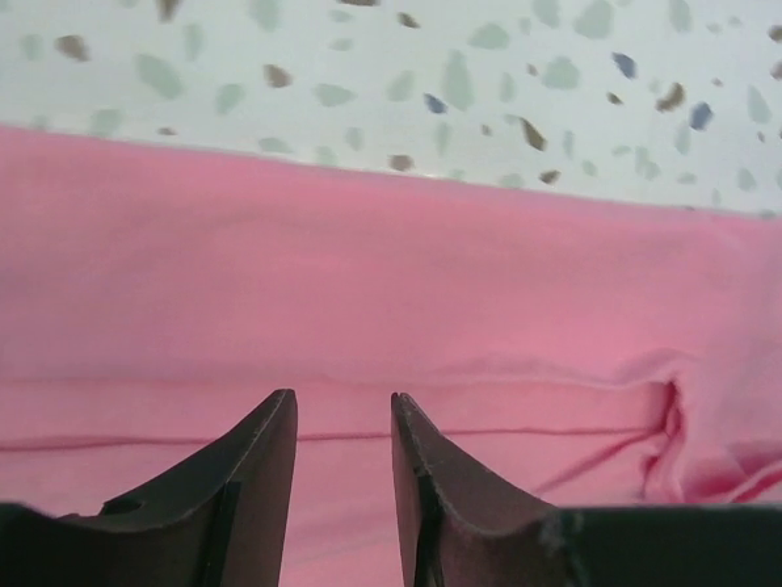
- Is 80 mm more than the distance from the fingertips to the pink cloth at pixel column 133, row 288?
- no
